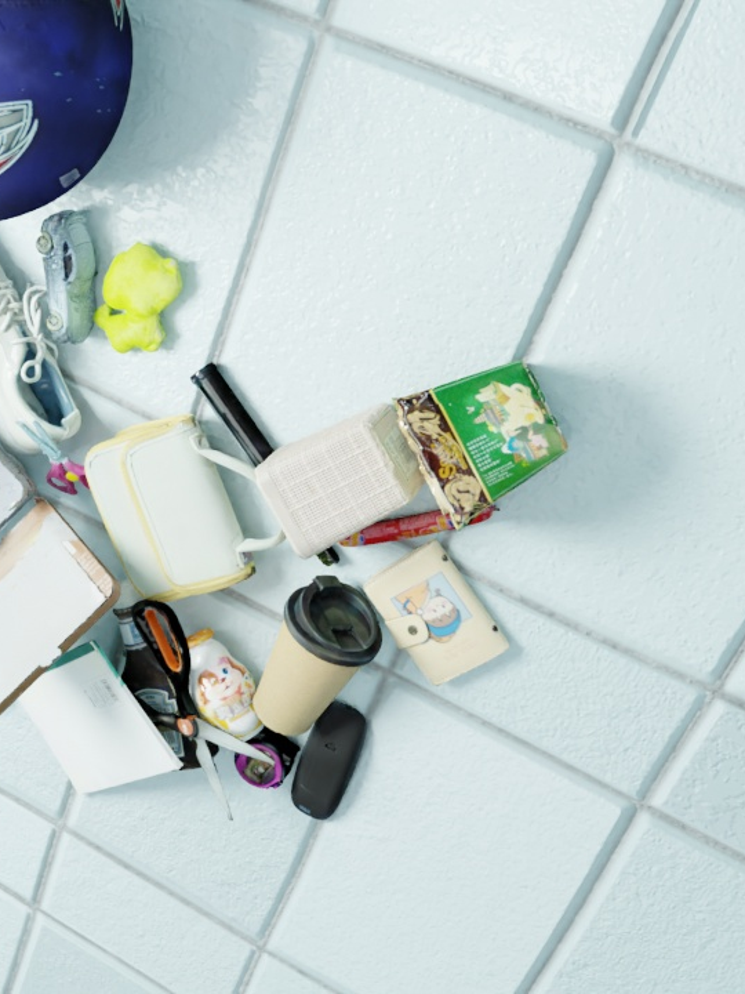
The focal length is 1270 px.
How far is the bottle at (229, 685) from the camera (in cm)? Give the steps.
Edges: (212, 630), (228, 733)
Real span parallel to the image plane: about 10.0 cm
Span in pixels = sqrt((228 - 212)^2 + (733 - 630)^2) = 104 px
Depth = focal length * real span / span in pixels = 1270 * 10.0 / 104 = 122.1 cm
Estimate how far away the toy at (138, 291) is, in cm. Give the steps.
Edges: (154, 246), (117, 351)
Real span parallel to the image plane: about 10.0 cm
Span in pixels = sqrt((154 - 117)^2 + (351 - 246)^2) = 111 px
Depth = focal length * real span / span in pixels = 1270 * 10.0 / 111 = 114.4 cm
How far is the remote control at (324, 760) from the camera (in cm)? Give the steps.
Edges: (351, 706), (304, 813)
Real span parallel to the image plane: about 11.2 cm
Span in pixels = sqrt((351 - 304)^2 + (813 - 706)^2) = 117 px
Depth = focal length * real span / span in pixels = 1270 * 11.2 / 117 = 121.6 cm
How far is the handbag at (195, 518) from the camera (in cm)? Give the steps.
Edges: (145, 422), (218, 591)
Real span parallel to the image plane: about 16.7 cm
Span in pixels = sqrt((218 - 145)^2 + (591 - 422)^2) = 184 px
Depth = focal length * real span / span in pixels = 1270 * 16.7 / 184 = 115.3 cm
